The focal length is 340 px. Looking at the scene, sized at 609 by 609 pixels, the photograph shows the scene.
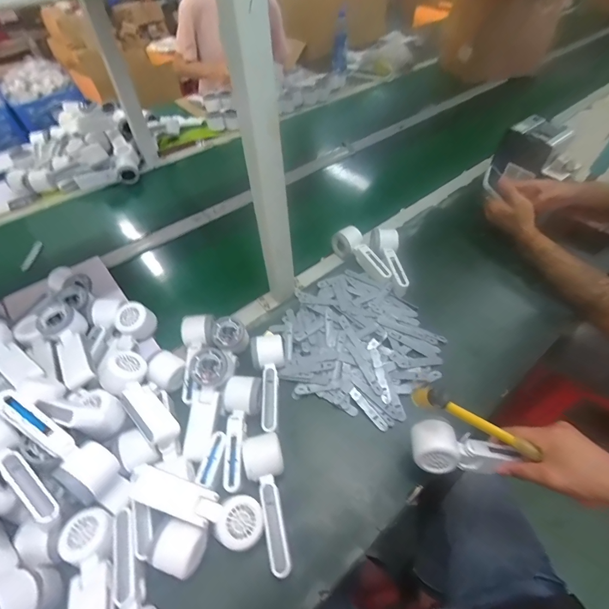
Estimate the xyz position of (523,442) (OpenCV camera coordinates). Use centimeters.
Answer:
(27.5, 17.4, 43.0)

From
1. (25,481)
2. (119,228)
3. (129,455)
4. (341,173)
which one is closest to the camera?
(25,481)

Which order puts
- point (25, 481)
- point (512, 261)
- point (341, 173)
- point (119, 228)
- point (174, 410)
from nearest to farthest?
point (25, 481), point (174, 410), point (512, 261), point (119, 228), point (341, 173)

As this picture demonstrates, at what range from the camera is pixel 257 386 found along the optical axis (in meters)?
0.553

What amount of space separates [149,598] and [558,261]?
88.1 centimetres

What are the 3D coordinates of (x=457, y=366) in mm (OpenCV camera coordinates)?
(284, 114, 635)

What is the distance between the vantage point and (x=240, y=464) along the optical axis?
483mm

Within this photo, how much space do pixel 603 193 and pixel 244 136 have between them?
83.1cm

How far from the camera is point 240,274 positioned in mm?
955

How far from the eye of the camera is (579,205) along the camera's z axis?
789 millimetres

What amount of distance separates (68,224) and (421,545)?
1.234 meters

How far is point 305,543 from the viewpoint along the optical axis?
46.5 cm

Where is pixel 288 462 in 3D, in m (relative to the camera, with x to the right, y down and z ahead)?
(-0.024, 0.241, 0.524)

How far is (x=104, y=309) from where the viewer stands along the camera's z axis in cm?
63.1

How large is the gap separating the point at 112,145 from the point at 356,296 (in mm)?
890

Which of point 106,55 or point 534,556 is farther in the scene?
point 106,55

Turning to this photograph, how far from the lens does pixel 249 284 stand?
0.964 m

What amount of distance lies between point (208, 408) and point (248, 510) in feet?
0.519

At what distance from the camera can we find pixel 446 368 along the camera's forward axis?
0.639m

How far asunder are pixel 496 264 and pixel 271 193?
0.558 meters

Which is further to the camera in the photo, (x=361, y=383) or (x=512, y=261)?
(x=512, y=261)

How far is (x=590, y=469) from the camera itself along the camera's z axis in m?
0.388
